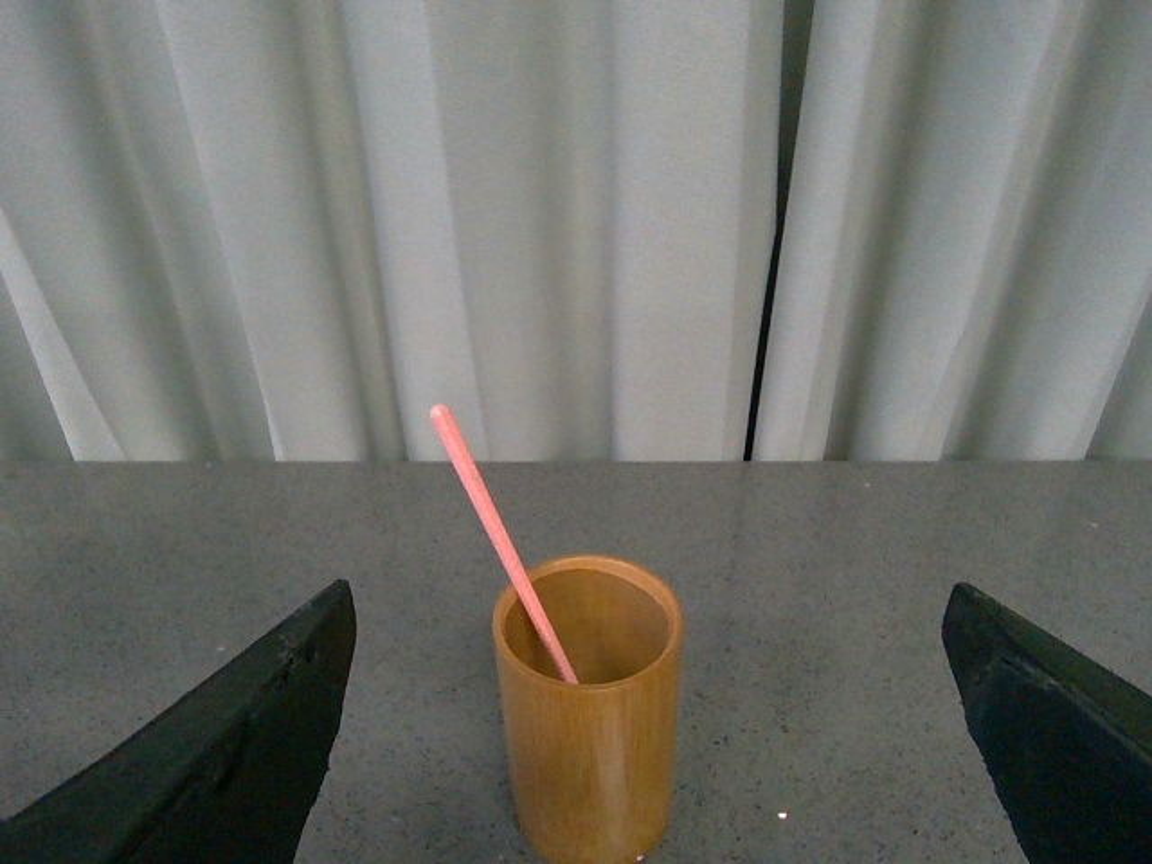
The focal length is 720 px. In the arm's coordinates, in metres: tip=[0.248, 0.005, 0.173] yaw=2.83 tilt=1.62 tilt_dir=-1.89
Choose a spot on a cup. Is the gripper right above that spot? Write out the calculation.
Cup: pixel (589, 742)
Where the gripper would land: below the picture
Gap right in the picture ≈ -0.006 m
Gap up in the picture ≈ 0.124 m
Picture right, in the arm's axes = (cos(yaw), sin(yaw)) = (cos(2.83), sin(2.83)) = (-0.952, 0.307)
Picture up, in the arm's axes = (-sin(yaw), cos(yaw)) = (-0.307, -0.952)
Move = gap right × picture right + gap up × picture up = -0.006 × (-0.952, 0.307) + 0.124 × (-0.307, -0.952) = (-0.032, -0.120) m
Goal = tip + move = (0.248, 0.005) + (-0.032, -0.120) = (0.216, -0.115) m
Distance to move = √((-0.032)² + (-0.120)²) = 0.124 m
Lined up (within 0.02 m)? 0.124 ≥ 0.02, so no
